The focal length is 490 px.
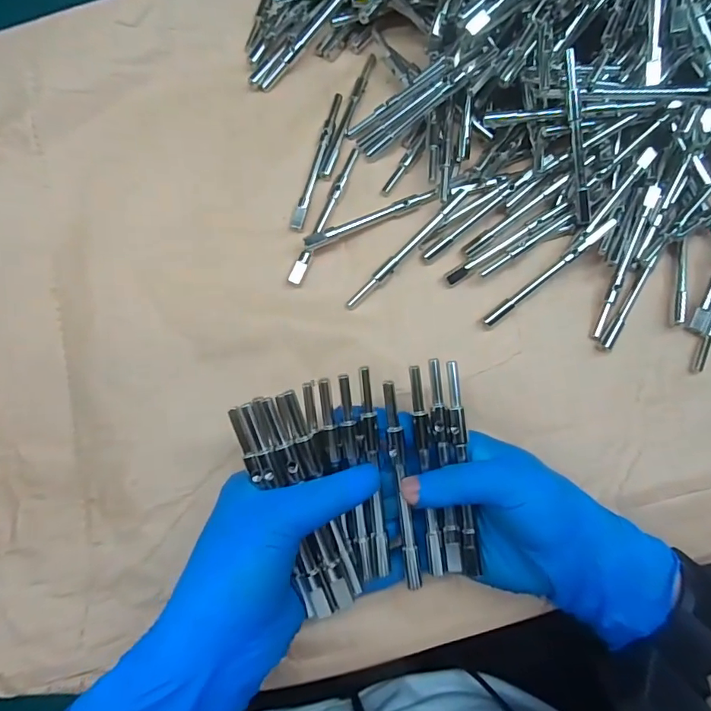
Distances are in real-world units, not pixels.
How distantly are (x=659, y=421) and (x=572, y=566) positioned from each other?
0.117m

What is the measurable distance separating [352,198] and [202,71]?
0.153m

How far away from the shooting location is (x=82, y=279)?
0.334 metres

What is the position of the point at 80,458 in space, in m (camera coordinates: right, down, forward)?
(-0.166, 0.060, 0.322)

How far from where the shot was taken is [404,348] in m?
0.319

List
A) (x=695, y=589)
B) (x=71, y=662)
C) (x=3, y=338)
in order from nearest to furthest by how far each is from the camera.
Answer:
1. (x=695, y=589)
2. (x=71, y=662)
3. (x=3, y=338)

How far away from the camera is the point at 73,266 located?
33.6 centimetres

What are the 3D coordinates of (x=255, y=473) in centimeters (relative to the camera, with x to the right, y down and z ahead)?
(-4.9, 5.8, 25.9)

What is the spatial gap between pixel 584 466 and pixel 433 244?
17.5 cm

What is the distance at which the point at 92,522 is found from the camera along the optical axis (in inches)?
12.29

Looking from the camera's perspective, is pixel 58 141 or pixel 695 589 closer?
pixel 695 589

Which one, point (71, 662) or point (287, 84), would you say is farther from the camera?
point (287, 84)

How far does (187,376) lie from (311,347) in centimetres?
7.9

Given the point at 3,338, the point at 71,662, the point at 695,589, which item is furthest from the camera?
the point at 3,338

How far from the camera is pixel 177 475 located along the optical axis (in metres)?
0.309

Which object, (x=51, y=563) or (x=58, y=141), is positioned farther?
(x=58, y=141)

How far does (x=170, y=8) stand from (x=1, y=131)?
0.149 m

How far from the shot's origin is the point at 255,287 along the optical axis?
0.333m

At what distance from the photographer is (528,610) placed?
0.936 feet

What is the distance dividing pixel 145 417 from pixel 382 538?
0.526 ft

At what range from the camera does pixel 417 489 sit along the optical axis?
0.836 ft

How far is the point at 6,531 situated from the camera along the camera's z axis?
0.315 m

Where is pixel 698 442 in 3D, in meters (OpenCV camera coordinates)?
(0.219, 0.055, 0.299)
